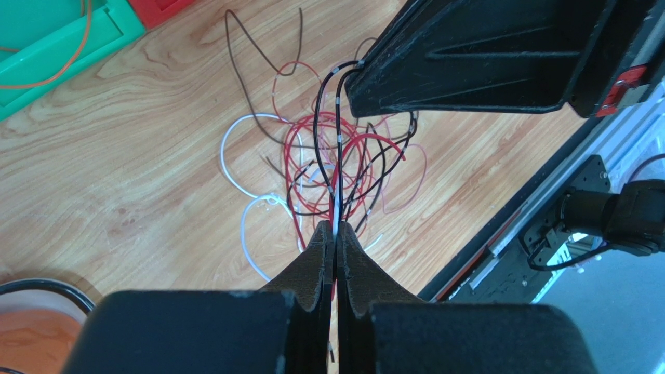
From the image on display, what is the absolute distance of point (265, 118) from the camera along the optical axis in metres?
0.321

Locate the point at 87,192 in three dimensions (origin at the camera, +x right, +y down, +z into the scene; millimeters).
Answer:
(-202, 2, 270)

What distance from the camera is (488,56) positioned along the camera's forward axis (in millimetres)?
118

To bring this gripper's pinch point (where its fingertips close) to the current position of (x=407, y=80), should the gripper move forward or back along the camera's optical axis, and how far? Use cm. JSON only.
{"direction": "back", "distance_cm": 2.3}

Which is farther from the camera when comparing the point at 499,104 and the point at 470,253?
the point at 470,253

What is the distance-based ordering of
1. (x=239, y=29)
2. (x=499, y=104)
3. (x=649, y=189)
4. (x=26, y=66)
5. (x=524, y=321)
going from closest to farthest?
(x=524, y=321), (x=499, y=104), (x=26, y=66), (x=239, y=29), (x=649, y=189)

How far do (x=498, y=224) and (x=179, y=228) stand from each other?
398 mm

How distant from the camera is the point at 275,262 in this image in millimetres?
339

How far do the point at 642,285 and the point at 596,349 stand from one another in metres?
0.147

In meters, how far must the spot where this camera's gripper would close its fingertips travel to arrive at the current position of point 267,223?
0.195

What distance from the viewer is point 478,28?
0.373ft

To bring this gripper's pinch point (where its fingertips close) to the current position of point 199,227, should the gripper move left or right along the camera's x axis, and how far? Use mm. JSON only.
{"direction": "left", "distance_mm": 125}

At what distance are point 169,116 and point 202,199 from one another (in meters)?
0.077

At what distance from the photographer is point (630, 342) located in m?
0.602

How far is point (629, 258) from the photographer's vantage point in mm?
575

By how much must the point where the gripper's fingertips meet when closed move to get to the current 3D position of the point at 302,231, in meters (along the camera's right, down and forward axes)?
(-0.035, 0.024, 0.198)

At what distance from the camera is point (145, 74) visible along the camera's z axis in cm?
27.8

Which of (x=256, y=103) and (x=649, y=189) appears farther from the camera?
(x=649, y=189)

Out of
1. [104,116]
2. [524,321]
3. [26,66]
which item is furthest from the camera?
[104,116]

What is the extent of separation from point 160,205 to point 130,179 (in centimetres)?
3.2

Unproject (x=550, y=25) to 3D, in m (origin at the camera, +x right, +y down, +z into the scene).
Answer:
(0.074, -0.057, 0.116)

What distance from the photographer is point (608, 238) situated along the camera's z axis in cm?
42.3

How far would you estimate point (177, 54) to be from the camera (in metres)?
0.286

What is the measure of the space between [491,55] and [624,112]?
1.989 feet

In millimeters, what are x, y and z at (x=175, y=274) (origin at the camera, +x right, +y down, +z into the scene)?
(-146, 76, 302)

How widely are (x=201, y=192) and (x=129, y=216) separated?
0.197 ft

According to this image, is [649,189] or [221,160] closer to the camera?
[221,160]
